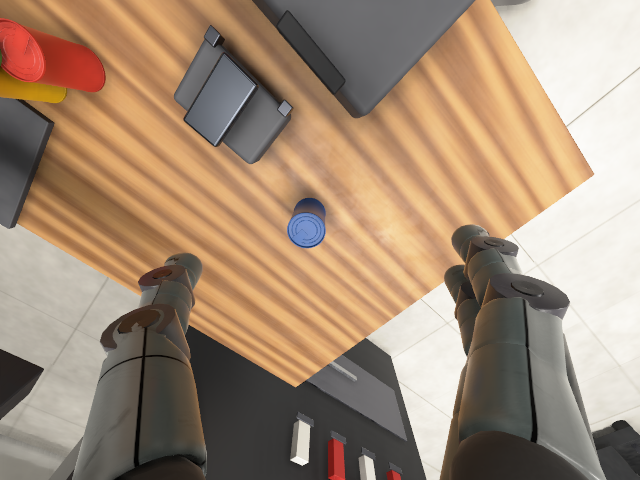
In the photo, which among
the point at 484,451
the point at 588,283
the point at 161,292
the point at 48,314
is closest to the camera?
the point at 484,451

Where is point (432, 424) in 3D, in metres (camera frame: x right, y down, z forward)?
(0.969, 1.589, 2.026)

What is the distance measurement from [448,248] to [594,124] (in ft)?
4.017

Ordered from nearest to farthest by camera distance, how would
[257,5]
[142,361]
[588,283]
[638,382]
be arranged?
[142,361]
[257,5]
[588,283]
[638,382]

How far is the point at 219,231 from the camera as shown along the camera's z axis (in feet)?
1.558

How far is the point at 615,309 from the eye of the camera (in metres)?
1.467

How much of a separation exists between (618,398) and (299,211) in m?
3.048

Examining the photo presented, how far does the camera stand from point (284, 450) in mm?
737

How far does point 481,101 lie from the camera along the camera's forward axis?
14.60 inches

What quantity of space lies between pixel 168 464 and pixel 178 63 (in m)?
0.480

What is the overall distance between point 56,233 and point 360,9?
0.672 metres

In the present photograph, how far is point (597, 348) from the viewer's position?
1.610m

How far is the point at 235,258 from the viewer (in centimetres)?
50.1

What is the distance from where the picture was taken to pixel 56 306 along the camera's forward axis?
5.083 ft

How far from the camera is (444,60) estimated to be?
35.0 centimetres

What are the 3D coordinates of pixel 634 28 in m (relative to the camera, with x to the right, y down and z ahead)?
(1.205, -0.810, 0.901)

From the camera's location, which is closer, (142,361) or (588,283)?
(142,361)

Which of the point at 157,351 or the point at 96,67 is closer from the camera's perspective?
the point at 157,351

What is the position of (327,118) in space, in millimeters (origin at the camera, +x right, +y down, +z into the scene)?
(12, -199, 385)

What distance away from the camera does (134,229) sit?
18.78 inches

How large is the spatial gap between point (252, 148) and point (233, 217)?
15.5 centimetres

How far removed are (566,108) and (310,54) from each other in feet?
4.486

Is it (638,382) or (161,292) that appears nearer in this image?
(161,292)
